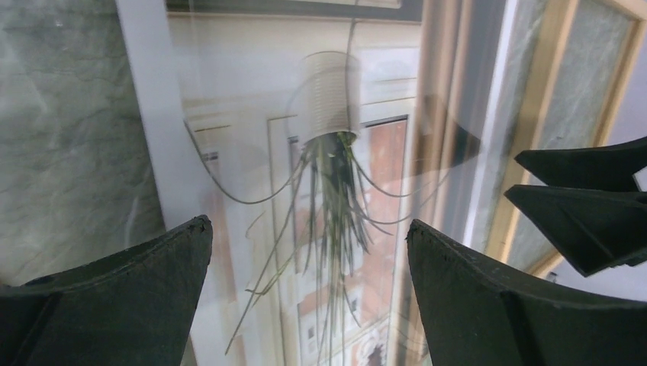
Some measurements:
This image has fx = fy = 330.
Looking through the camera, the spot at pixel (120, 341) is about 8.1 cm away.
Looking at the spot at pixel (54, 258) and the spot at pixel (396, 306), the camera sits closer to the spot at pixel (54, 258).
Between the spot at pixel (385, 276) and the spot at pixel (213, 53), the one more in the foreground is the spot at pixel (213, 53).
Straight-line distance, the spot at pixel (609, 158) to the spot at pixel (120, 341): 36.8 cm.
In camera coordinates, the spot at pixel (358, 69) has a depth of 19.5 cm.
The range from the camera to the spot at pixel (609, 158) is 28.4 cm.
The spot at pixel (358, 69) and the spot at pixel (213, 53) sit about 8.6 cm from each other.
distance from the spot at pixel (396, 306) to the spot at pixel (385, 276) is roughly 4.9 cm
